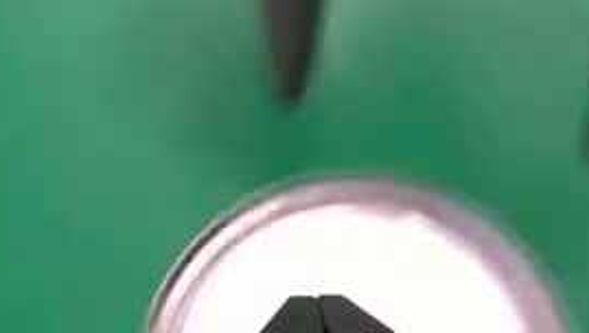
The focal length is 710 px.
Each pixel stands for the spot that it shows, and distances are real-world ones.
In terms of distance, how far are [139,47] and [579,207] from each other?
13.5 centimetres

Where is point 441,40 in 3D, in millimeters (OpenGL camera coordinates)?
(44, 38, -219)

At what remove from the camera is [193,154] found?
0.650ft

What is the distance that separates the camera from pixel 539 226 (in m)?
0.19

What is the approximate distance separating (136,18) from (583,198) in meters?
0.14

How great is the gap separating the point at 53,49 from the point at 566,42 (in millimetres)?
156

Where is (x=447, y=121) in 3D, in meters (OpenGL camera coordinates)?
(0.043, 0.012, -0.203)

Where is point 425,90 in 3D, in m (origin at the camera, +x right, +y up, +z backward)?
(0.038, 0.022, -0.209)

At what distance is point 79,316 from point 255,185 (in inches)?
2.25

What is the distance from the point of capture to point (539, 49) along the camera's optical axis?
21.6 centimetres

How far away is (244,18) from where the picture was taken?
22.4 centimetres

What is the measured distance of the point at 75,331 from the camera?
171 millimetres

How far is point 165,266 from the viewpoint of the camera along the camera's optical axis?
0.18 meters

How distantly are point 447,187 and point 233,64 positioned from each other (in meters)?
0.07

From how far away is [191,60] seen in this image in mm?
216

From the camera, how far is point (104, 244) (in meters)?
0.18

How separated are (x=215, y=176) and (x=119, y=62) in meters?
0.05

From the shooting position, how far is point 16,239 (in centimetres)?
18.4
